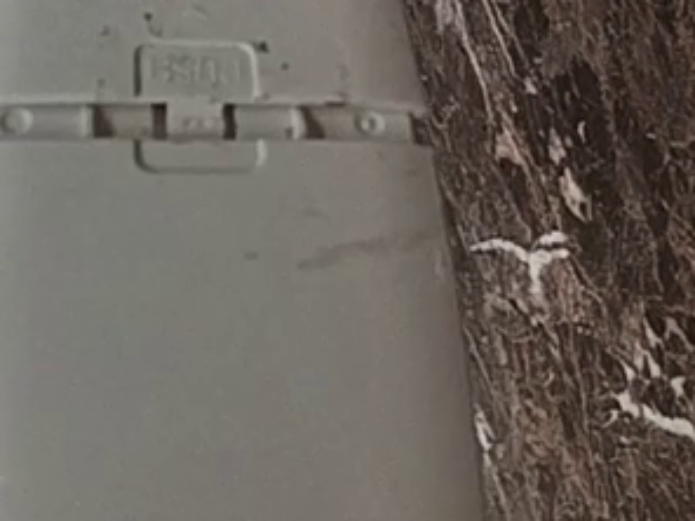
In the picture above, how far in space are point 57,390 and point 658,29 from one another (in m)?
0.161

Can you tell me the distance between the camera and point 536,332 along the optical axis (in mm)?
287

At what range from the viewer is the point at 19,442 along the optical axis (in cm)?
6.5

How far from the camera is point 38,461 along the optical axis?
6.5 centimetres

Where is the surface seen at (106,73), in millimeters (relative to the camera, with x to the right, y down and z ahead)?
(-24, -19, 78)

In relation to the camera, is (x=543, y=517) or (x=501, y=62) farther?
(x=543, y=517)

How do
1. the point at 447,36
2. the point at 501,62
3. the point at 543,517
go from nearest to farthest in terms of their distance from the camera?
the point at 501,62 < the point at 447,36 < the point at 543,517

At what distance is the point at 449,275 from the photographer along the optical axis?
82 mm

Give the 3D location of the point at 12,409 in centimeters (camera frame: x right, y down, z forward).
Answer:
(-2.9, 1.4, 6.6)

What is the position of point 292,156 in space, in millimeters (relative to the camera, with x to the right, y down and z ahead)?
(-5, -10, 80)

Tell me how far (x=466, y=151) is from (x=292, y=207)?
223mm

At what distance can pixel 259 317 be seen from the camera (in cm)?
7.4

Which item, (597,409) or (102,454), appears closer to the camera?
(102,454)

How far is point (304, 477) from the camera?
0.070 meters

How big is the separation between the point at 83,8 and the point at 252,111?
2.2 centimetres

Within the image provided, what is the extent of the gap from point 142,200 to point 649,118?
6.08 inches

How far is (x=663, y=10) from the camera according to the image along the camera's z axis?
0.173 m

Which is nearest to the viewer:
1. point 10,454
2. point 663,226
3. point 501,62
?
point 10,454

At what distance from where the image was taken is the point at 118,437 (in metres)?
0.068

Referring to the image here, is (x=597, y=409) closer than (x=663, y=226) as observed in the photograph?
No

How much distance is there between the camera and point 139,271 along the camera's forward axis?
0.073 meters

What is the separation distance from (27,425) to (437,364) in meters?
0.039
